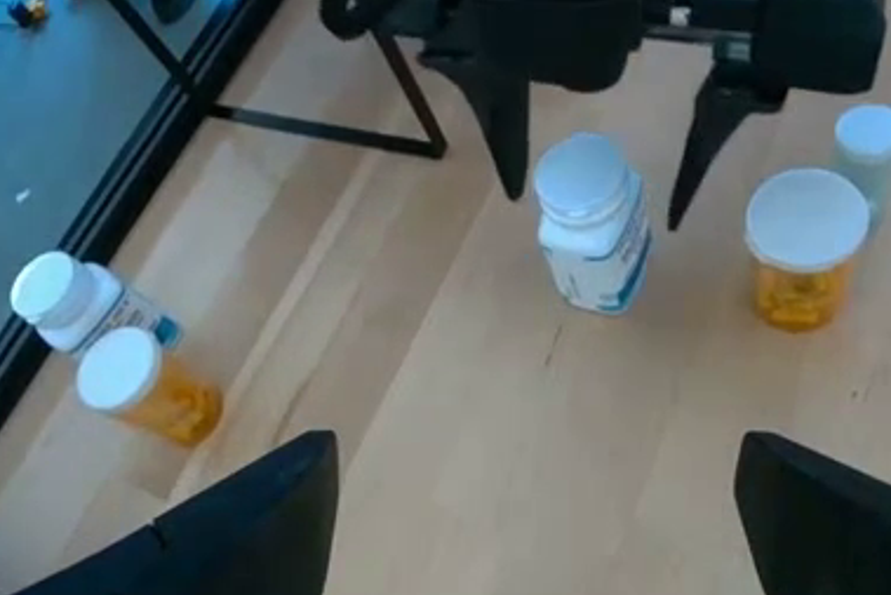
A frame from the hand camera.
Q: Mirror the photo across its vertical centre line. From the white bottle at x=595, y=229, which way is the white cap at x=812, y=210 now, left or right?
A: left
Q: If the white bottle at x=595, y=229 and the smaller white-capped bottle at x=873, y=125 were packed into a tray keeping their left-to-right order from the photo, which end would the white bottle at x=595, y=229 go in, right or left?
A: left
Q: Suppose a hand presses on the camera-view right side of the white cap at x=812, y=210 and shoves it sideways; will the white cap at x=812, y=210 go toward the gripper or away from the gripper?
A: toward the gripper
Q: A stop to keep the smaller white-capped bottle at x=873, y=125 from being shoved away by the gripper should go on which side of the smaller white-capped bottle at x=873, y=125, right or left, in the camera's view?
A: right
